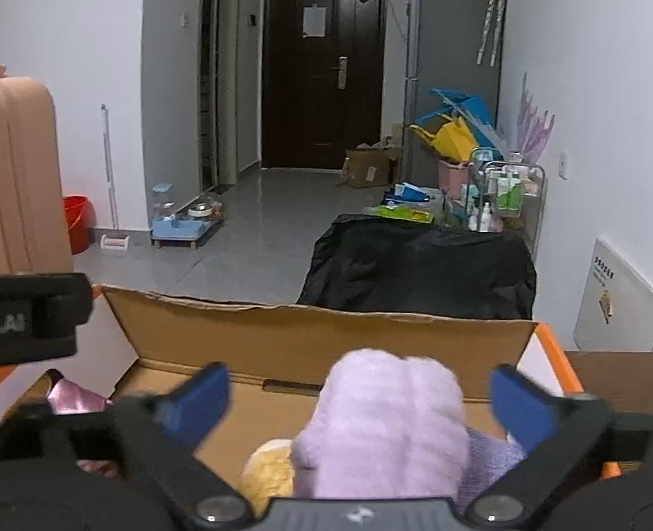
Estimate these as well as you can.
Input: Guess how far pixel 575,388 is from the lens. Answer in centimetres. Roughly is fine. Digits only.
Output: 22
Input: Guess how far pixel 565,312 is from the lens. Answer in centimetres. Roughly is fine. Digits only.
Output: 138
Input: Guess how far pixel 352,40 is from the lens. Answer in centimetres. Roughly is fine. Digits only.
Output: 409
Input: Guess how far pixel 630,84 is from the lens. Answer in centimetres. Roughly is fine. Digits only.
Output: 96
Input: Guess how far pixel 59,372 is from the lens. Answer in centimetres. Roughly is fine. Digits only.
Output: 27
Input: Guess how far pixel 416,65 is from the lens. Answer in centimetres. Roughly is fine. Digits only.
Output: 251
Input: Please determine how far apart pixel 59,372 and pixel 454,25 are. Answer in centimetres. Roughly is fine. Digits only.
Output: 272
